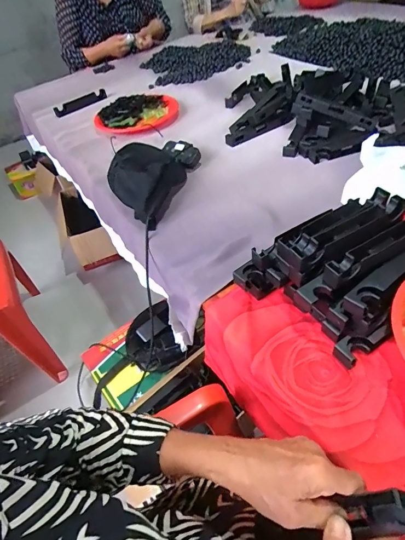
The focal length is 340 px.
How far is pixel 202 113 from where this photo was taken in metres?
1.103

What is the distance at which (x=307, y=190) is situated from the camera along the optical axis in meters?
0.694

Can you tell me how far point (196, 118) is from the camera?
1087 mm

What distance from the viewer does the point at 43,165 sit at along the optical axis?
1929 millimetres

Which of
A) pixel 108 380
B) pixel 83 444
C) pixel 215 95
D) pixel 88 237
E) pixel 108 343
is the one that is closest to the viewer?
pixel 83 444

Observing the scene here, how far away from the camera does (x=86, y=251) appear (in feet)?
4.403

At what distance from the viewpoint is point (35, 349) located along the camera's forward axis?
3.478 feet

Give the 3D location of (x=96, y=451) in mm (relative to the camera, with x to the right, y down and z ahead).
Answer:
(-106, 181, 340)

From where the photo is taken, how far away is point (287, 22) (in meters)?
1.686

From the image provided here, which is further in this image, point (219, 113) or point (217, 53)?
point (217, 53)

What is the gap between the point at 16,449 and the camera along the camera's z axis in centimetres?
28.3

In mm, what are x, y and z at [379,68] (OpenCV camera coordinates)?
(596, -678, 1147)

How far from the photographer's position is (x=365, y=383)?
427 millimetres

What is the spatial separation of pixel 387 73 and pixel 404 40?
0.139 m

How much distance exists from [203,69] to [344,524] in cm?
143.5

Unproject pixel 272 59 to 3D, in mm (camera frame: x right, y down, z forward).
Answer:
(285, -860, 1393)

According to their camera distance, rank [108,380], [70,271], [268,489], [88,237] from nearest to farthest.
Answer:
[268,489], [108,380], [88,237], [70,271]

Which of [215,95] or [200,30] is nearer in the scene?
[215,95]

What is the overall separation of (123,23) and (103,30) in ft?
0.360

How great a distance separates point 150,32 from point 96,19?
0.881 feet

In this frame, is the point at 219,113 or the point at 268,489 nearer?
the point at 268,489

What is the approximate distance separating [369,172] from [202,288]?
371 millimetres

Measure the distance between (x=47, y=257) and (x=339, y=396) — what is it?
1709 millimetres
